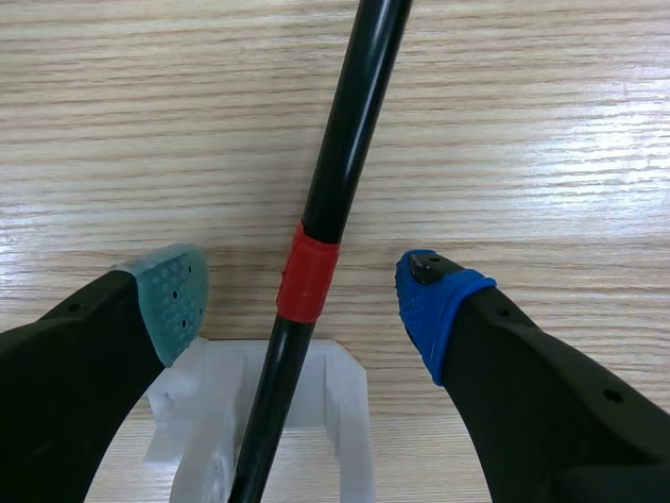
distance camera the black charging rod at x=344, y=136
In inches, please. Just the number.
4.0
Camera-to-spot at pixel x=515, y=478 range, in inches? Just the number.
3.3
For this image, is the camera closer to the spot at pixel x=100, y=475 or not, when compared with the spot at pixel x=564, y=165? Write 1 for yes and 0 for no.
0
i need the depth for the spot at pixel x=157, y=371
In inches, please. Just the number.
4.7
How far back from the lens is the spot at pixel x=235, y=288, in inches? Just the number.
6.0
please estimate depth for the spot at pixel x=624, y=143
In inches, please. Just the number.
5.1
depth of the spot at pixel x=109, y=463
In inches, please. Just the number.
7.8
